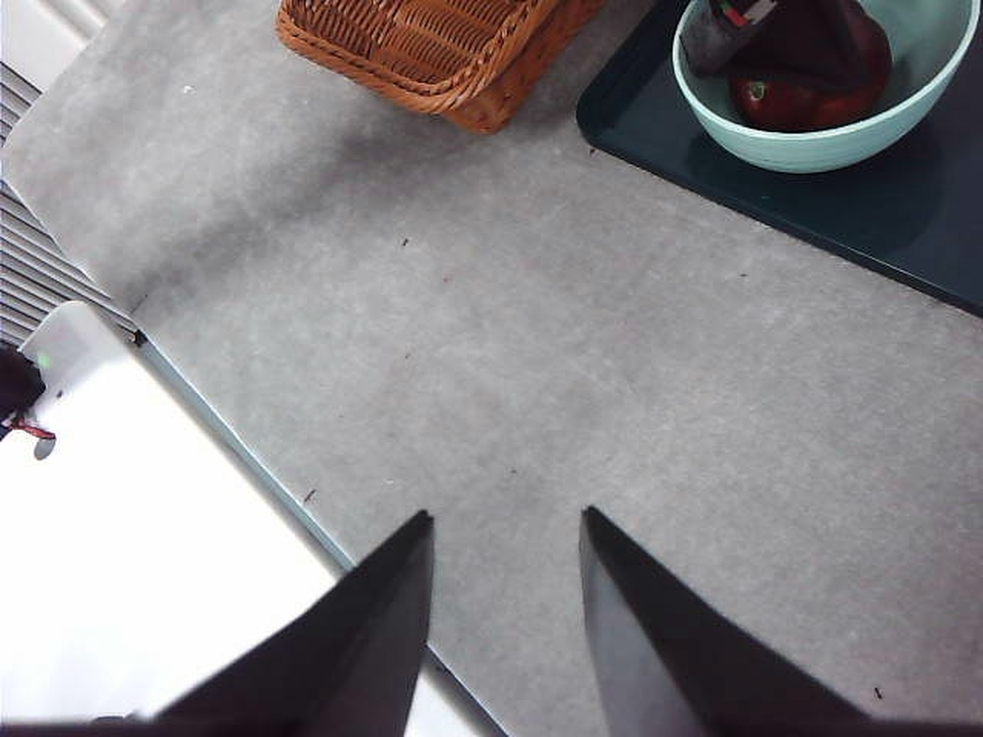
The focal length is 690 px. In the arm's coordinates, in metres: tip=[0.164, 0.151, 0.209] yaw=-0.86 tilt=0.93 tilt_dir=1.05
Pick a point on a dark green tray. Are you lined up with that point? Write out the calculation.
Dark green tray: at (902, 214)
Where the gripper would land, going straight down: (693, 646)
Gap right in the image ≈ 0.112 m
Gap up in the image ≈ 0.173 m
Image right, in the arm's axes = (cos(yaw), sin(yaw)) = (cos(-0.86), sin(-0.86)) = (0.652, -0.758)
Image up, in the arm's axes = (-sin(yaw), cos(yaw)) = (0.758, 0.652)
Move = gap right × image right + gap up × image up = 0.112 × (0.652, -0.758) + 0.173 × (0.758, 0.652) = (0.204, 0.028) m
Target = tip + move = (0.164, 0.151) + (0.204, 0.028) = (0.368, 0.179) m
Length of the move = √(0.204² + 0.028²) = 0.206 m
Lined up (within 0.02 m)? 0.206 ≥ 0.02, so no
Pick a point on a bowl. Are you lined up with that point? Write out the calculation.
Bowl: at (930, 31)
Where the gripper would land, going straight down: (693, 646)
Gap right in the image ≈ 0.135 m
Gap up in the image ≈ 0.237 m
Image right, in the arm's axes = (cos(yaw), sin(yaw)) = (cos(-0.86), sin(-0.86)) = (0.652, -0.758)
Image up, in the arm's axes = (-sin(yaw), cos(yaw)) = (0.758, 0.652)
Move = gap right × image right + gap up × image up = 0.135 × (0.652, -0.758) + 0.237 × (0.758, 0.652) = (0.268, 0.052) m
Target = tip + move = (0.164, 0.151) + (0.268, 0.052) = (0.432, 0.203) m
Length of the move = √(0.268² + 0.052²) = 0.273 m
Lined up (within 0.02 m)? 0.273 ≥ 0.02, so no
